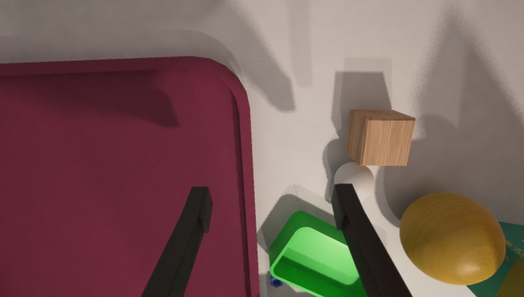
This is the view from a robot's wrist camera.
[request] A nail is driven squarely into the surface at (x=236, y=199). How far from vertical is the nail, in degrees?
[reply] 0°
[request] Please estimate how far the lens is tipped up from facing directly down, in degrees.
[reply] 18°
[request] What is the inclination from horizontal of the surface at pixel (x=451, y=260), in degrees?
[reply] 36°
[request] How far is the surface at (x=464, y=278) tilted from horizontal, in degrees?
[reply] 23°
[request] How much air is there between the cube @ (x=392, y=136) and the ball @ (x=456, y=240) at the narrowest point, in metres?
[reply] 0.033 metres
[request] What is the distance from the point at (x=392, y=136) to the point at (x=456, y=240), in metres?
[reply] 0.068 metres
